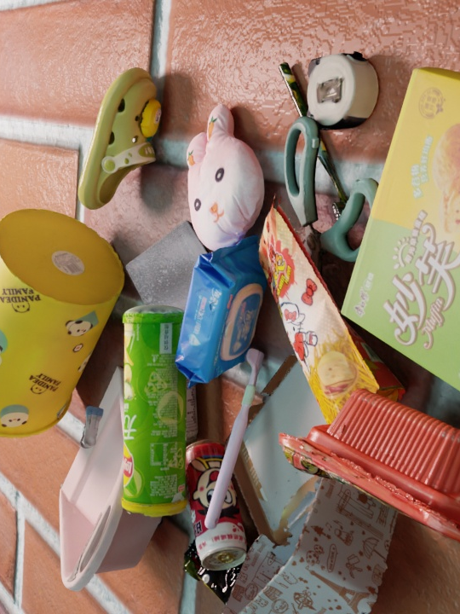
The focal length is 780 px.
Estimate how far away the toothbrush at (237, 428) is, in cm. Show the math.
Edges: (256, 348), (211, 528)
True size across the view ≈ 19.1 cm
Apparent size = √((256 - 211)² + (528 - 348)²) = 186 px
Depth = focal length × true size / apparent size = 780 × 19.1 / 186 = 80.1 cm
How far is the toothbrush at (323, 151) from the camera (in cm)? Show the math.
Edges: (286, 62), (342, 208)
True size across the view ≈ 15.1 cm
Apparent size = √((342 - 286)² + (208 - 62)²) = 156 px
Depth = focal length × true size / apparent size = 780 × 15.1 / 156 = 75.5 cm
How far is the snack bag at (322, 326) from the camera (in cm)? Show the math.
Edges: (270, 209), (398, 400)
True size across the view ≈ 21.0 cm
Apparent size = √((398 - 270)² + (400 - 209)²) = 230 px
Depth = focal length × true size / apparent size = 780 × 21.0 / 230 = 71.2 cm
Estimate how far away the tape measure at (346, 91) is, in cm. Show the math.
Edges: (342, 53), (342, 129)
True size across the view ≈ 6.9 cm
Apparent size = 129 - 53 = 76 px
Depth = focal length × true size / apparent size = 780 × 6.9 / 76 = 70.8 cm
